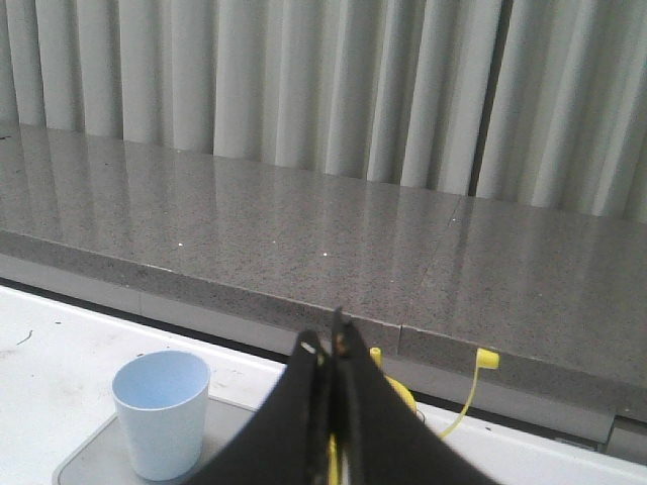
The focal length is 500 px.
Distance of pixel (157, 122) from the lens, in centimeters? The depth is 142.1 cm.
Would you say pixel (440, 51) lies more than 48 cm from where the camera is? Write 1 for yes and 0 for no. 1
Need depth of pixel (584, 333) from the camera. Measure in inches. Looks like 22.7 in.
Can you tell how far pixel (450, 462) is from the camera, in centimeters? Around 6.5 cm.
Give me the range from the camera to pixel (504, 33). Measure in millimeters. 1035 mm, roughly.
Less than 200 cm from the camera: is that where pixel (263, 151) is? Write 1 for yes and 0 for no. 1
